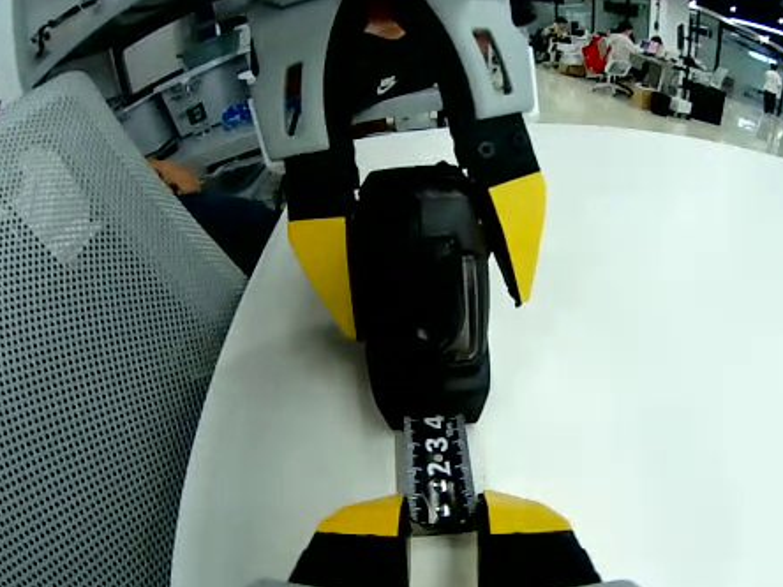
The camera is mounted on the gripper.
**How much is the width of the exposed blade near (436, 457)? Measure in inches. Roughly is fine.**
1 inch

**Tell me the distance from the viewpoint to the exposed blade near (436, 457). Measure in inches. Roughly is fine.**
5 inches

